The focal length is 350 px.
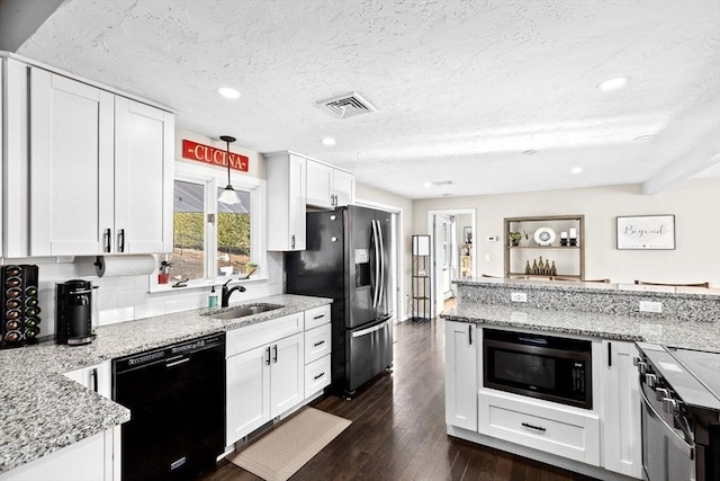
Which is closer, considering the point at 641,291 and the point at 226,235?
the point at 641,291

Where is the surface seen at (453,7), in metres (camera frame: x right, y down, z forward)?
(0.37, -0.92, 1.38)

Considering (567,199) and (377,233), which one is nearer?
(377,233)

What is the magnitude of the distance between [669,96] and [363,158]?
244cm

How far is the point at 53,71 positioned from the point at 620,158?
480 cm

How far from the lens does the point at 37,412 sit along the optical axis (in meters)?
1.10

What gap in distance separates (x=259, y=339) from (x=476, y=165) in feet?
9.85

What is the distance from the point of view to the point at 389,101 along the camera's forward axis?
230 cm

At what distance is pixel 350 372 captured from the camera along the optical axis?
329 cm

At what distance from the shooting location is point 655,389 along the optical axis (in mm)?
1562

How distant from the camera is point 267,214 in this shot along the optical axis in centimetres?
355

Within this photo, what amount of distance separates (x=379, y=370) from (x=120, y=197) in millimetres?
2816

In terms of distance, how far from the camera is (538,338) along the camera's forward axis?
2273mm

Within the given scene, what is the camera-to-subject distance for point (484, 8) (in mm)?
1383

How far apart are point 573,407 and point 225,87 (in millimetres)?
2892

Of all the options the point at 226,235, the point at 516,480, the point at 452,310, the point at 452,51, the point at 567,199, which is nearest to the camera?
the point at 452,51

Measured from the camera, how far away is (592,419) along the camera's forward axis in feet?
6.93

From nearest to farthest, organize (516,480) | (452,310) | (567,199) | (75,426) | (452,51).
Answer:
1. (75,426)
2. (452,51)
3. (516,480)
4. (452,310)
5. (567,199)

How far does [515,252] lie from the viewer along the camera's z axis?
6.12m

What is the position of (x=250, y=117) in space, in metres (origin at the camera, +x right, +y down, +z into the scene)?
(-0.81, -0.90, 2.58)

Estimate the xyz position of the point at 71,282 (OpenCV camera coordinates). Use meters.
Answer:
(-1.58, 0.23, 1.91)

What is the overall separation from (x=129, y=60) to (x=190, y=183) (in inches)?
52.0

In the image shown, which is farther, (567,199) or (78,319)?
(567,199)
